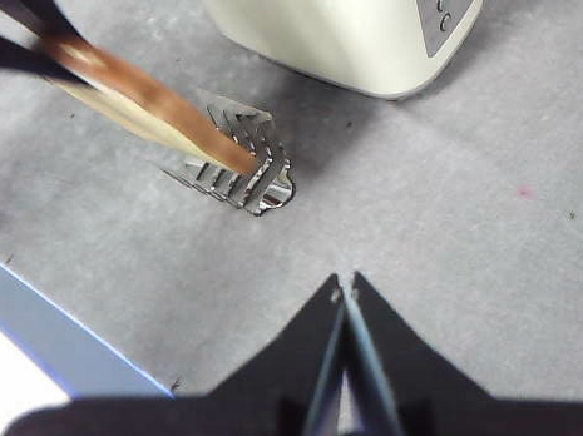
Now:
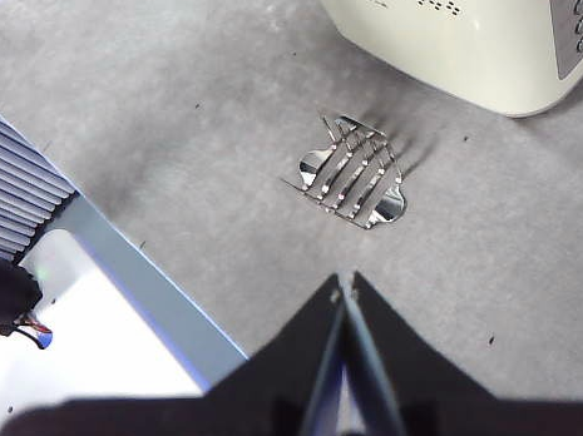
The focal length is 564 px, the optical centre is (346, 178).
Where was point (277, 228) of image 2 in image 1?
[162, 226]
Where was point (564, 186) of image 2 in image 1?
[441, 157]
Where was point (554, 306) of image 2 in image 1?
[439, 265]
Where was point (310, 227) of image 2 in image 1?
[197, 221]
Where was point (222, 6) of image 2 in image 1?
[101, 21]
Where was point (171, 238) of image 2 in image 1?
[42, 250]
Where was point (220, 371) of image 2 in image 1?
[98, 381]
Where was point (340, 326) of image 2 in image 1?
on the gripper
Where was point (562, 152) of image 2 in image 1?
[437, 128]
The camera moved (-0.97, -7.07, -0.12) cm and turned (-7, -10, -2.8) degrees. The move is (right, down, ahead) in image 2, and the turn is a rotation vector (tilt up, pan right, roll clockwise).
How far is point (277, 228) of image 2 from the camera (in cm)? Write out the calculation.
Same point in image 1: (162, 226)
Lens distortion: small
Corrected for the turn = (162, 226) rotated by (7, 10, 2.8) degrees = (266, 150)
Parallax in y = 150 - 228 = -78 px
Pixels from centre = 150 - 178 = -28 px
Depth = (focal length × move down - pixels from centre × move ahead) / parallax = (564 × (-7.07) - (-28) × (-0.12)) / (-78) = (-3987.48 - 3.36) / (-78) = -3990.84 / (-78) = 51.2 cm
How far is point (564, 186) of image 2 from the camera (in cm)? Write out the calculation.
Same point in image 1: (441, 157)
Lens distortion: small
Corrected for the turn = (441, 157) rotated by (7, 10, 2.8) degrees = (551, 92)
Parallax in y = 92 - 186 = -94 px
Pixels from centre = 92 - 178 = -86 px
Depth = (focal length × move down - pixels from centre × move ahead) / parallax = (564 × (-7.07) - (-86) × (-0.12)) / (-94) = (-3987.48 - 10.32) / (-94) = -3997.8 / (-94) = 42.5 cm
